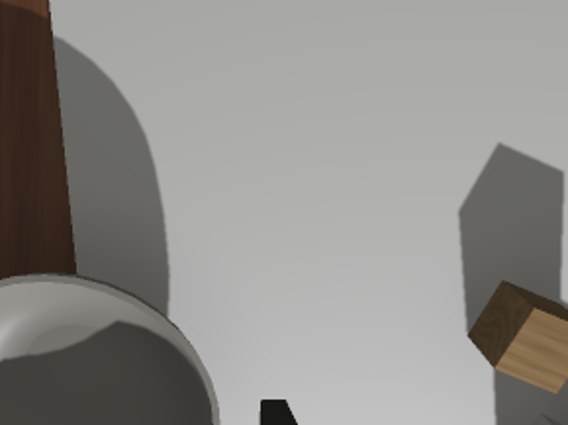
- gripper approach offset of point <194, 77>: 15.2 cm
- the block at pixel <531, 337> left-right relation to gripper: right
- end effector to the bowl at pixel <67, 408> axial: 15.5 cm
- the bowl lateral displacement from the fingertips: 4.5 cm left
